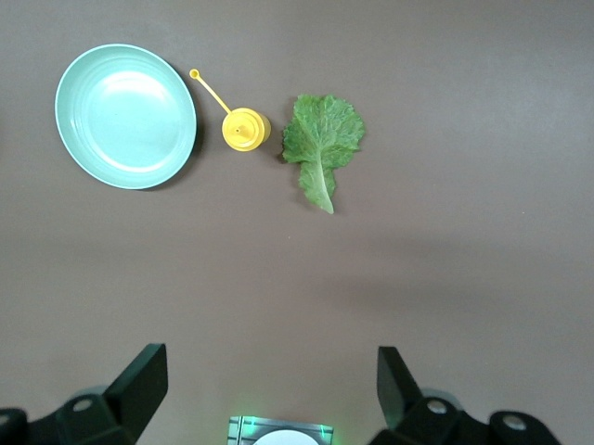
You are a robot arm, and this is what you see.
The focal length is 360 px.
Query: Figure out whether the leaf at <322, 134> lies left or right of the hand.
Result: right
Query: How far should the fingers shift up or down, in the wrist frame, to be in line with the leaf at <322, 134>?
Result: 15 cm up
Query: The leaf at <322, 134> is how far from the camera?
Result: 52 cm
